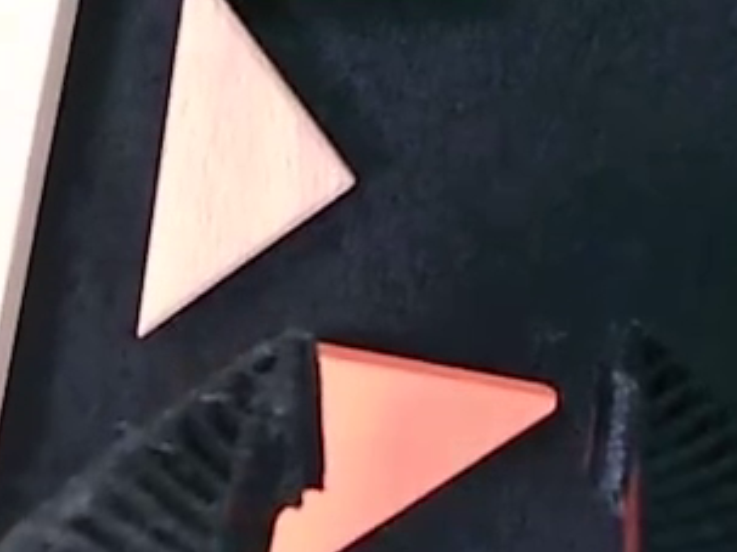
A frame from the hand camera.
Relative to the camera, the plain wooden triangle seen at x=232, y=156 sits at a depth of 143 mm.
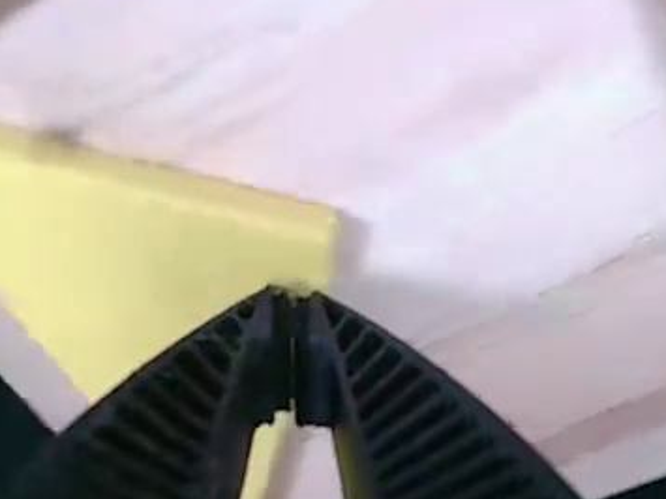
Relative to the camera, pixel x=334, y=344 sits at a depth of 116 mm.
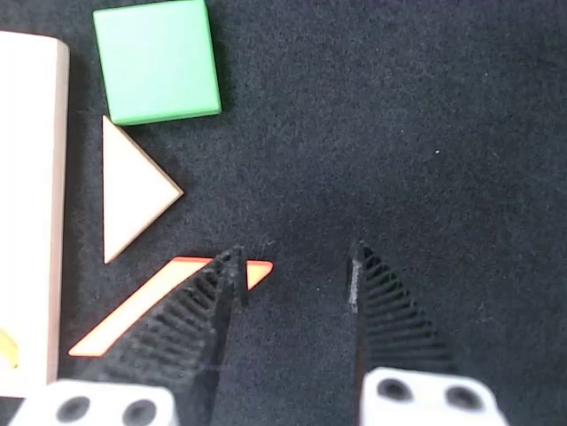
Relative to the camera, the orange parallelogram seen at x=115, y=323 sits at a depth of 140 mm.
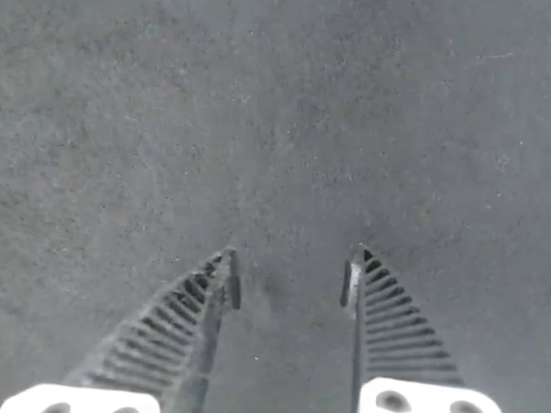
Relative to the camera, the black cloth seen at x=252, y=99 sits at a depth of 174 mm.
